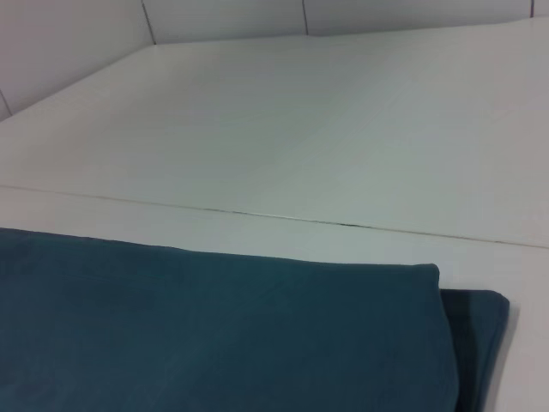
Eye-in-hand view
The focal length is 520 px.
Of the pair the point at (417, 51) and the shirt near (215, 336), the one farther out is the point at (417, 51).
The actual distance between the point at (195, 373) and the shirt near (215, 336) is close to 31 mm.
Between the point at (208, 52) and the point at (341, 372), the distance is 872 mm.
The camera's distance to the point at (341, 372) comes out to 310 mm.
